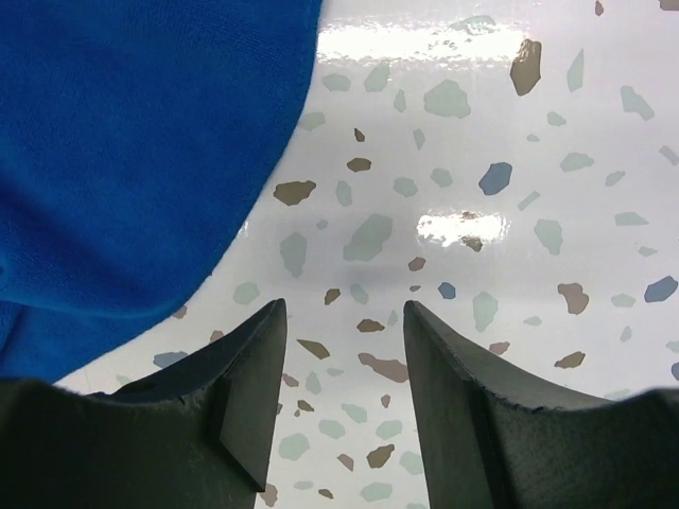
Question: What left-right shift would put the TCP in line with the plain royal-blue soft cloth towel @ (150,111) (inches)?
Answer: That's 3.3 inches to the left.

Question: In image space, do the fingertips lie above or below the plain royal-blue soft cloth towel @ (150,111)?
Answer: The fingertips appear below the plain royal-blue soft cloth towel @ (150,111) in the 2D image.

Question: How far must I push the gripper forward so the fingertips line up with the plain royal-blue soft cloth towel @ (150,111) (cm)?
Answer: Roughly 8.0 centimetres.

